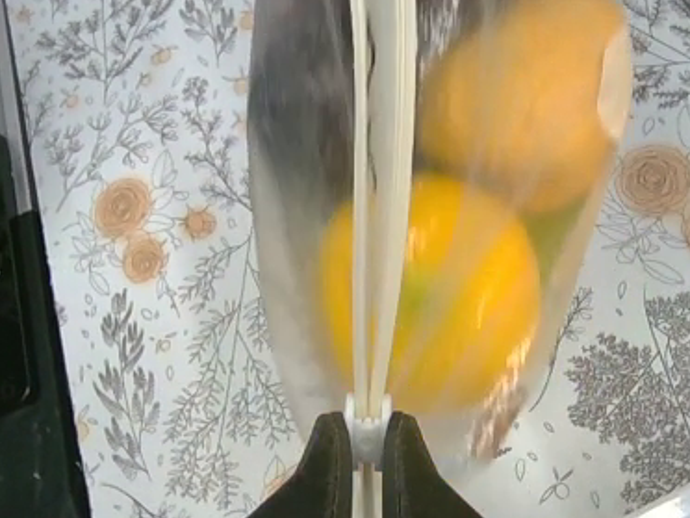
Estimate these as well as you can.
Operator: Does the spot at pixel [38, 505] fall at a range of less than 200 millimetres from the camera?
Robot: No.
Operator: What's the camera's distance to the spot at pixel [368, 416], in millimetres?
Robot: 136 millimetres.
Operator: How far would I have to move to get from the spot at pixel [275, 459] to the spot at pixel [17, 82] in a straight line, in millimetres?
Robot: 336 millimetres.
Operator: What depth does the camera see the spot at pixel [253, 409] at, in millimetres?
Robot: 377 millimetres.
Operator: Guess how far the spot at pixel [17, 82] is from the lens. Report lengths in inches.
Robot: 20.8 inches.
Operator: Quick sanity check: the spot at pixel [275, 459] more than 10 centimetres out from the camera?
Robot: Yes.
